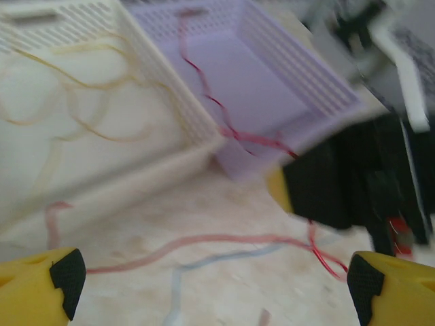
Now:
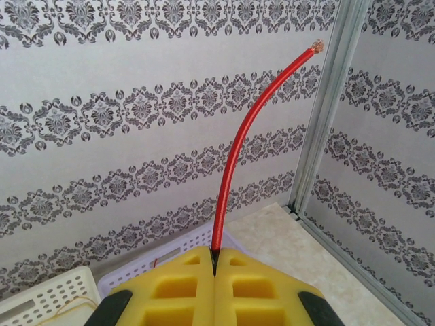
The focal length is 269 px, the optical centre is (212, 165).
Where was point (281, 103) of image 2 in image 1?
out of view
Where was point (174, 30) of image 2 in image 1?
out of view
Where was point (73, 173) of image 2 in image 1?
out of view
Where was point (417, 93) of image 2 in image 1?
out of view
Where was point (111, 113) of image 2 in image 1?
out of view
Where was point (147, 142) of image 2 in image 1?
out of view
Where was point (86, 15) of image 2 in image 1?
out of view
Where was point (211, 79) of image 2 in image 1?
out of view
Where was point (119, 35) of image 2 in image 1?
out of view
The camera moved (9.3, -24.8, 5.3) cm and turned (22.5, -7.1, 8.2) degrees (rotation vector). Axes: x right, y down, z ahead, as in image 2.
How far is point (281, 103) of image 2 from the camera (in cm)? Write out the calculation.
In image 1: out of view, so can't triangulate
Estimated depth ≈ 55.0 cm
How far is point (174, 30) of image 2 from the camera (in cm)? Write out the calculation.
In image 1: out of view, so can't triangulate
Estimated depth ≈ 37.9 cm
